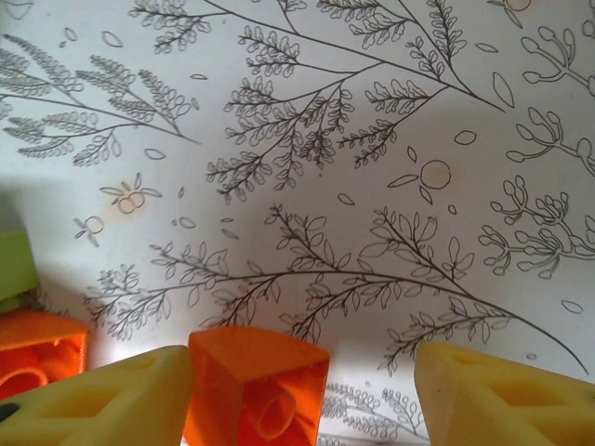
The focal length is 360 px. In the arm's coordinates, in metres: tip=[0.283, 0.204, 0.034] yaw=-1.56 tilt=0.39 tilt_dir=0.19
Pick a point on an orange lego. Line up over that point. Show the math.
Orange lego: pixel (261, 378)
Spot straight below the gripper: (307, 341)
Gap right in the image ≈ -0.010 m
Gap up in the image ≈ -0.003 m
Image right, in the arm's axes = (cos(yaw), sin(yaw)) = (cos(-1.56), sin(-1.56)) = (0.011, -1.000)
Image up, in the arm's axes = (-sin(yaw), cos(yaw)) = (1.000, 0.011)
Move = gap right × image right + gap up × image up = -0.010 × (0.011, -1.000) + (-0.003) × (1.000, 0.011) = (-0.003, 0.010) m
Target = tip + move = (0.283, 0.204) + (-0.003, 0.010) = (0.280, 0.214) m
Length of the move = √((-0.003)² + 0.010²) = 0.010 m
Lined up to begin with (within 0.02 m)? 0.010 < 0.02, so yes
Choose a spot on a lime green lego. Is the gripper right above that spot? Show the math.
Lime green lego: pixel (19, 278)
Spot straight below the gripper: (307, 341)
Gap right in the image ≈ -0.090 m
Gap up in the image ≈ 0.018 m
Image right, in the arm's axes = (cos(yaw), sin(yaw)) = (cos(-1.56), sin(-1.56)) = (0.011, -1.000)
Image up, in the arm's axes = (-sin(yaw), cos(yaw)) = (1.000, 0.011)
Move = gap right × image right + gap up × image up = -0.090 × (0.011, -1.000) + 0.018 × (1.000, 0.011) = (0.017, 0.090) m
Target = tip + move = (0.283, 0.204) + (0.017, 0.090) = (0.300, 0.294) m
Length of the move = √(0.017² + 0.090²) = 0.092 m
Lined up (within 0.02 m)? 0.092 ≥ 0.02, so no
